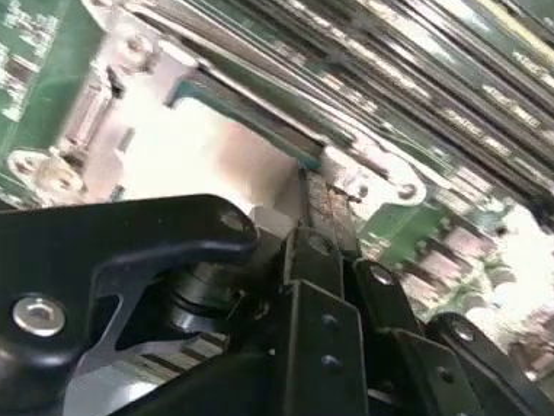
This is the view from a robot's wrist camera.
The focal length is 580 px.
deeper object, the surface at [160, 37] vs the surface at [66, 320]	the surface at [160, 37]
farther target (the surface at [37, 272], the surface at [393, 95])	the surface at [393, 95]
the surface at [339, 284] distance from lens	11.4 cm
